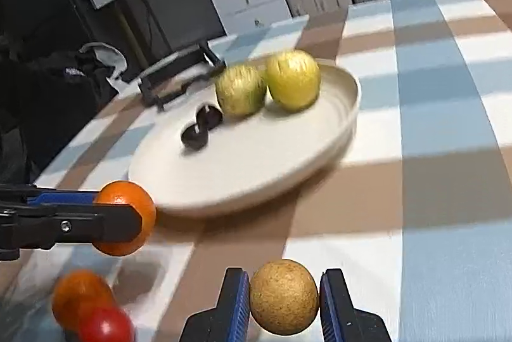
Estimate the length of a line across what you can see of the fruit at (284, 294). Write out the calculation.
Actual size ≈ 2.6 cm
Endpoints: (284, 259), (284, 334)
Size in pixels = 334 − 259 = 75 px
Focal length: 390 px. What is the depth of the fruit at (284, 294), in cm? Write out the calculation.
Distance = focal length × actual size / size in pixels = 390 × 2.6 / 75 = 13.5 cm
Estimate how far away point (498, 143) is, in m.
0.23
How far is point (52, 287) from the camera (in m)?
0.28
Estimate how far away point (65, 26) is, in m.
1.93
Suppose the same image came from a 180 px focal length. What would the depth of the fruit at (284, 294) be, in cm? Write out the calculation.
Distance = focal length × actual size / size in pixels = 180 × 2.6 / 75 = 6.2 cm
